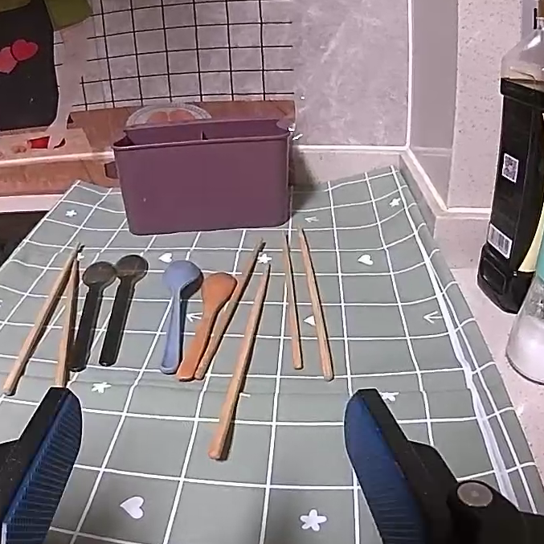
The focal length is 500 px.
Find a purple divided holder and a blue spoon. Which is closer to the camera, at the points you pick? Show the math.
Purple divided holder: pixel (194, 176), depth ~ 51.9 cm
Blue spoon: pixel (181, 277), depth ~ 45.6 cm
Depths: 45.6 < 51.9
Answer: blue spoon
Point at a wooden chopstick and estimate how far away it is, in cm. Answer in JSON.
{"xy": [221, 437], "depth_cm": 28.9}
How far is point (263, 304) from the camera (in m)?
0.419
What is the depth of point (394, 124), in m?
0.587
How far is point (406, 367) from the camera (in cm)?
32.9
